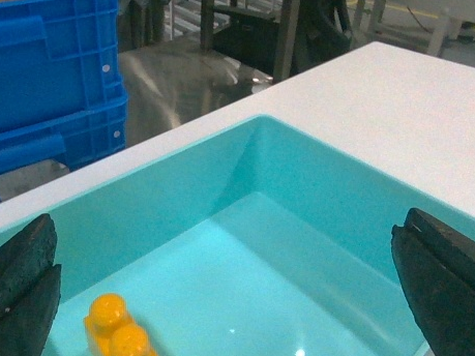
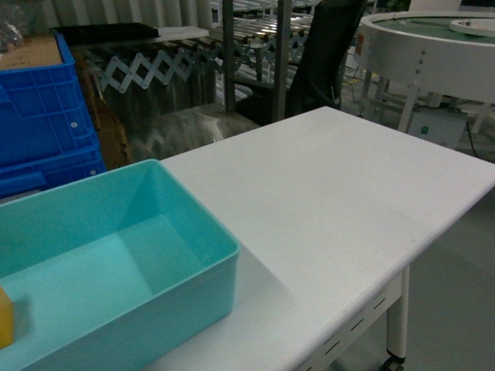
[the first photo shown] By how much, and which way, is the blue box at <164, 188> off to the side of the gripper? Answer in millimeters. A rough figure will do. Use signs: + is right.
-35

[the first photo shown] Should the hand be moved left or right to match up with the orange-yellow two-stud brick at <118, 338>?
left

